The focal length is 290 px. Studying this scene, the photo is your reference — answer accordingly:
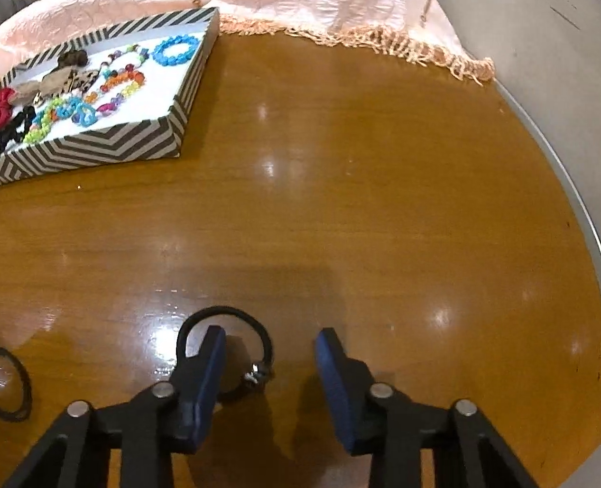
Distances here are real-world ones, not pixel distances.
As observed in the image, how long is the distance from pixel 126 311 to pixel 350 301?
0.376ft

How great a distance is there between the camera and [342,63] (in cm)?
25.2

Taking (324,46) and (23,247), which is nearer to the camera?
(23,247)

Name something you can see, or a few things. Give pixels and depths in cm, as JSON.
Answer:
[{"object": "small metal bead", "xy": [256, 374], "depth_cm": 12.0}, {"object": "tray", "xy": [91, 156], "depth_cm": 15.6}]

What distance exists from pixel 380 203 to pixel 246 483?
0.546 feet

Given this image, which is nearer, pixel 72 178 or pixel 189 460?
pixel 189 460

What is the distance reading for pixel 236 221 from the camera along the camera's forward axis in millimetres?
156

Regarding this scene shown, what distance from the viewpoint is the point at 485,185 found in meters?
0.192

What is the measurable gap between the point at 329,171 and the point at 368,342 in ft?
0.341

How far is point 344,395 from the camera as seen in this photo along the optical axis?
79 mm

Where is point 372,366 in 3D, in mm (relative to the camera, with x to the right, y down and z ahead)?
(35, 57, 127)

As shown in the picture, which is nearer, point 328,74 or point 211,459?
point 211,459

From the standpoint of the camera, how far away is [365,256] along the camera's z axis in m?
0.153

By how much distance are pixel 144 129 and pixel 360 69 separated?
8.41 inches

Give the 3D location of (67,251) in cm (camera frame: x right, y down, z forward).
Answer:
(-14.3, 0.2, 13.7)

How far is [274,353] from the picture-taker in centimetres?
12.6

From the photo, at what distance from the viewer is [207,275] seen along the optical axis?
140 millimetres

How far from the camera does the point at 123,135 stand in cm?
14.6
